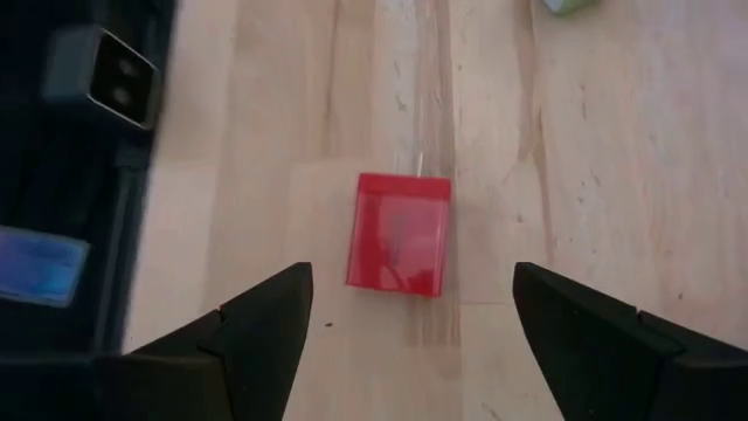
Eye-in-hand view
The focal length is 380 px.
If the end effector travels 3cm straight along where it's pointed, does it stop short of the red charger?
[a] No
[b] Yes

b

